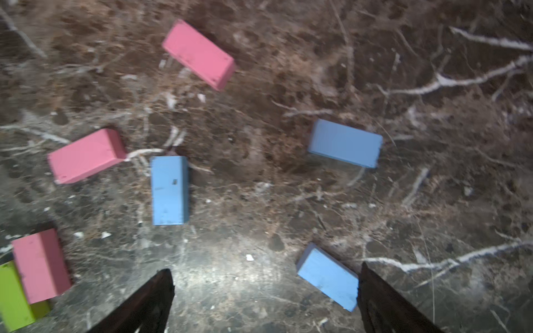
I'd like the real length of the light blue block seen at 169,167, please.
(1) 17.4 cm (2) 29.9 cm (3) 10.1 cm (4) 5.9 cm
4
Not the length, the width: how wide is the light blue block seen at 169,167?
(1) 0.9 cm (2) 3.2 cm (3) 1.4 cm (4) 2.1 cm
2
